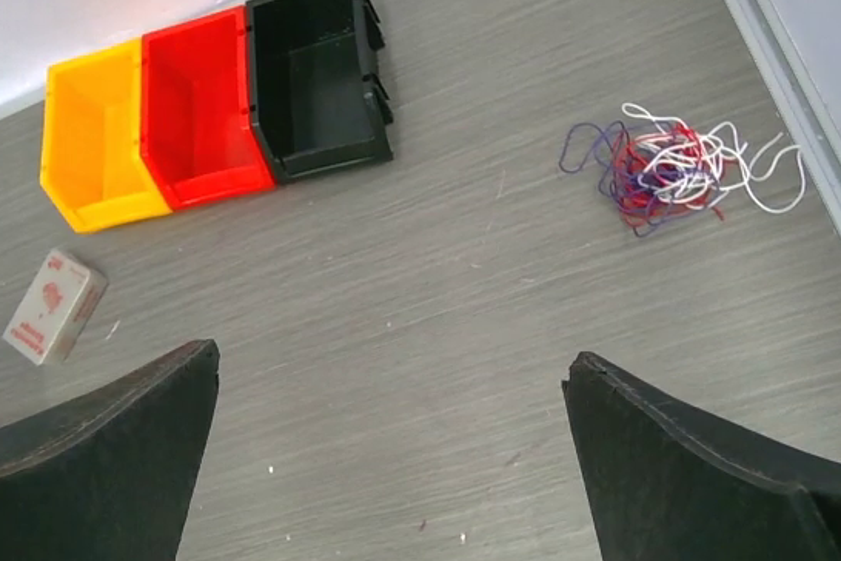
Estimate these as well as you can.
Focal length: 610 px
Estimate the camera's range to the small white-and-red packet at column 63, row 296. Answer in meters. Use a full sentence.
The estimated depth of the small white-and-red packet at column 63, row 296 from the camera is 0.64 meters.
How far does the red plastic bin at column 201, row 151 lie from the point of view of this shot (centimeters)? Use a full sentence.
The red plastic bin at column 201, row 151 appears at a camera distance of 67 centimeters.
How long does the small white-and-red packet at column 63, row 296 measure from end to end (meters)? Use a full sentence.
In real life, the small white-and-red packet at column 63, row 296 is about 0.11 meters long.
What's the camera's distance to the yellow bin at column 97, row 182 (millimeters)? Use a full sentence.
From the viewpoint of this photo, the yellow bin at column 97, row 182 is 680 millimeters away.
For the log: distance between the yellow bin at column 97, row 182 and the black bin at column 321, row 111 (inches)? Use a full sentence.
The yellow bin at column 97, row 182 and the black bin at column 321, row 111 sit about 11 inches from each other.
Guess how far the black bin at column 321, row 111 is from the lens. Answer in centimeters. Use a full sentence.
From the lens, the black bin at column 321, row 111 is about 63 centimeters away.
